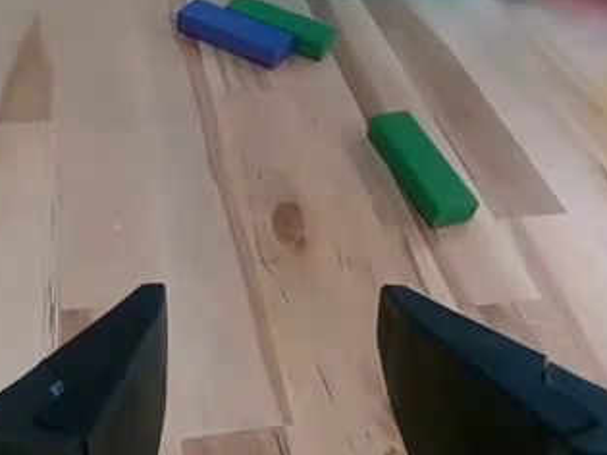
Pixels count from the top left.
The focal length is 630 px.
Operator: If the green block at pixel (430, 182) rolls and bumps the blue block at pixel (214, 26), does the blue block at pixel (214, 26) get pushed right or left as the camera sees it?
Robot: left
Operator: Would a coin placed midway between the blue block at pixel (214, 26) and the green block at pixel (430, 182) be on the right of the green block at pixel (430, 182) in the photo?
Robot: no
